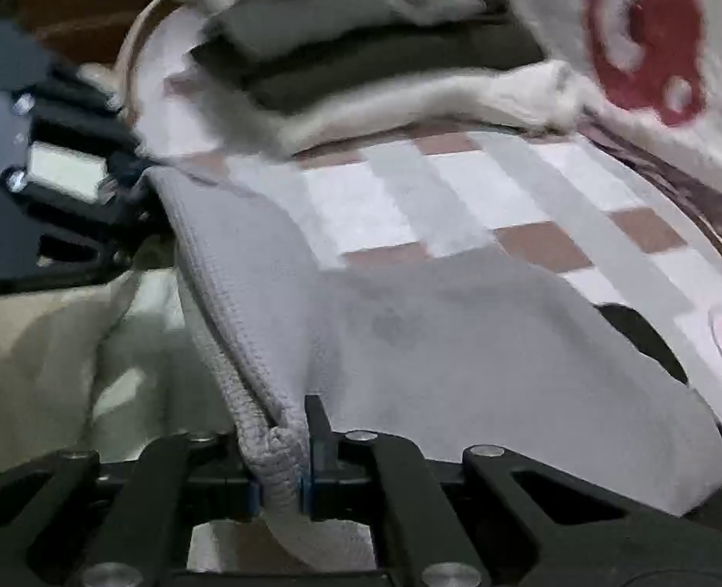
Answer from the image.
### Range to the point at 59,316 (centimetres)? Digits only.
31.3

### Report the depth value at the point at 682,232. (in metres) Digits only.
0.506

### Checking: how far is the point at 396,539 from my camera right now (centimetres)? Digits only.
6.7

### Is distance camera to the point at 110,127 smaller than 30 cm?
yes

